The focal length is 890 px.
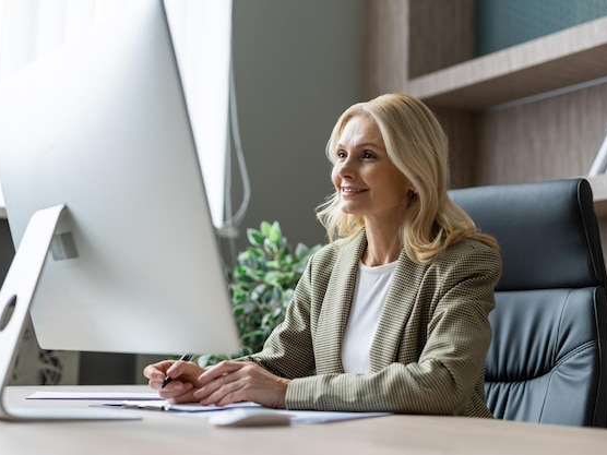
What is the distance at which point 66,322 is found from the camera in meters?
1.29

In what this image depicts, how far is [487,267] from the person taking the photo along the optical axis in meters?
1.58

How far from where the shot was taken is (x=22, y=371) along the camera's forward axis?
2.72 metres

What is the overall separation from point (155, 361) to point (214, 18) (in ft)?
4.22

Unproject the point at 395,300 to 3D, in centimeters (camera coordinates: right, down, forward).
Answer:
(17, 13, 161)

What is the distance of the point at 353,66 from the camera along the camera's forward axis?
373cm

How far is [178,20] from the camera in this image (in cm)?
324

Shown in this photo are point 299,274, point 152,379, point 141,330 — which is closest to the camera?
point 141,330

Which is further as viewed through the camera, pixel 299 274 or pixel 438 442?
pixel 299 274

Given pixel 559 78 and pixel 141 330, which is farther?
pixel 559 78

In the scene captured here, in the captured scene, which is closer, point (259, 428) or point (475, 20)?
point (259, 428)

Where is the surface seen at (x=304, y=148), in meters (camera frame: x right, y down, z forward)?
(0.00, -0.31, 3.54)

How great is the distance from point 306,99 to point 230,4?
481mm

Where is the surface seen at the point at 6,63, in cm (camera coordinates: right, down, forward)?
(-95, -52, 285)

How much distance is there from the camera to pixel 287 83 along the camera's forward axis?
352 centimetres

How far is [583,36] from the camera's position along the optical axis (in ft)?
9.46

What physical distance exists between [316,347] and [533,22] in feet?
6.96

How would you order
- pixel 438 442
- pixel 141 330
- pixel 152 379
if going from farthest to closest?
pixel 152 379 > pixel 141 330 > pixel 438 442

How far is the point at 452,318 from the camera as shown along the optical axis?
1487 mm

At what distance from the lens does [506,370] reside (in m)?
1.83

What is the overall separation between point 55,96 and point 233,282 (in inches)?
72.6

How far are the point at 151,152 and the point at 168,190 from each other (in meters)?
0.05

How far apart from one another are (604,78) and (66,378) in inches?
82.5
